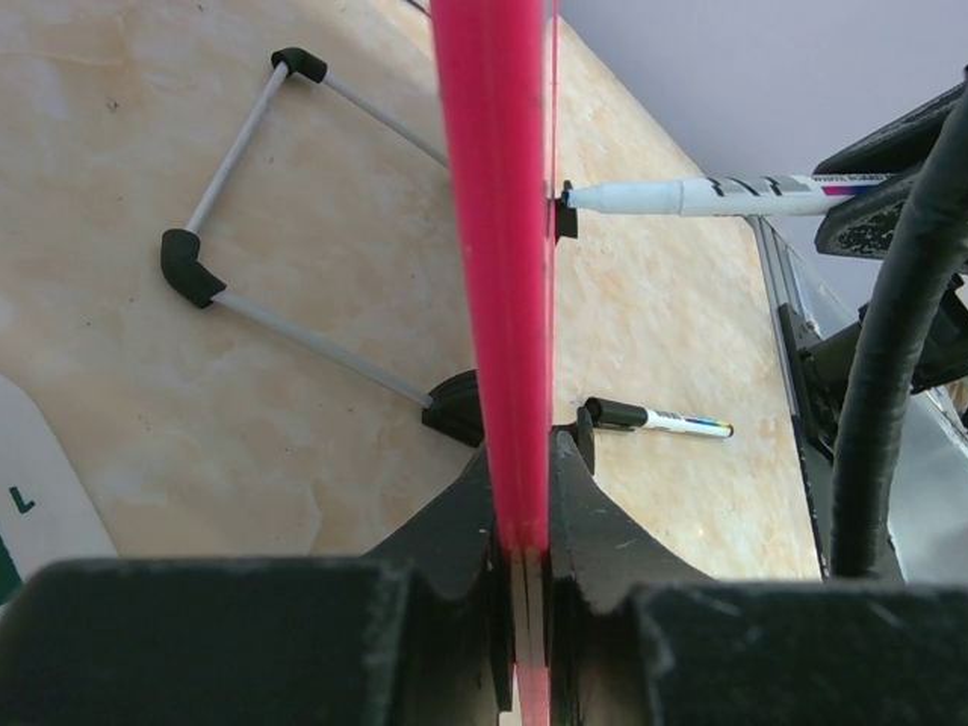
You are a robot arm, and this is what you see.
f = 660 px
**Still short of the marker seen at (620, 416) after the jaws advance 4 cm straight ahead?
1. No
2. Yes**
2

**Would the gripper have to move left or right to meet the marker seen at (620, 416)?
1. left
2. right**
2

